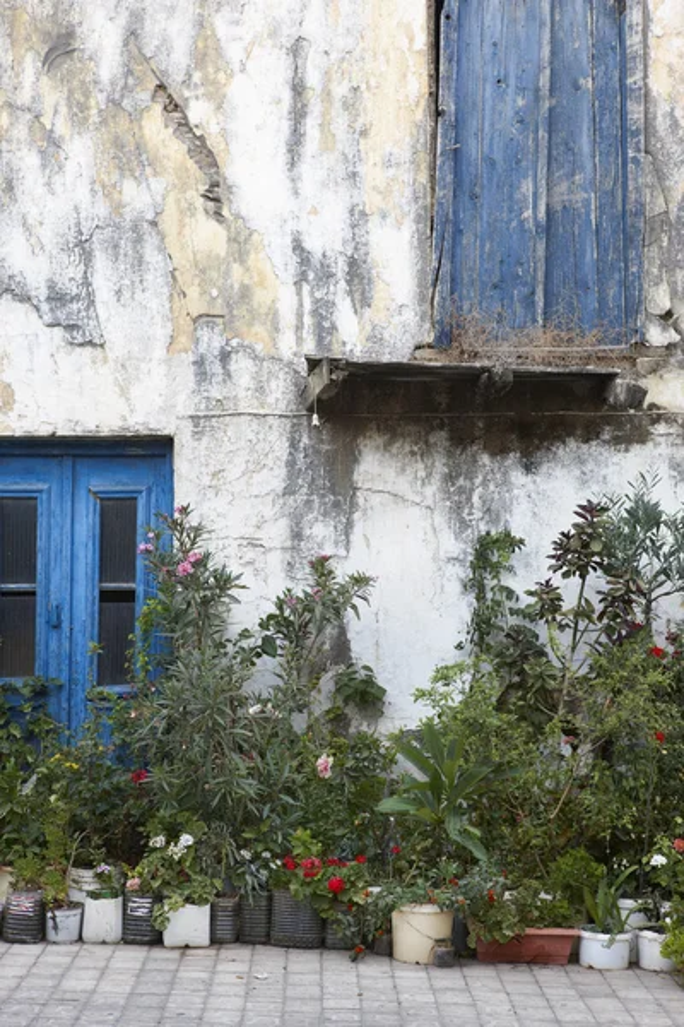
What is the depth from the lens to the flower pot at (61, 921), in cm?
612.9
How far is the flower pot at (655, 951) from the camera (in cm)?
595.3
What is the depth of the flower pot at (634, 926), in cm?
614.5
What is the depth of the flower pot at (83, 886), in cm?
623.4
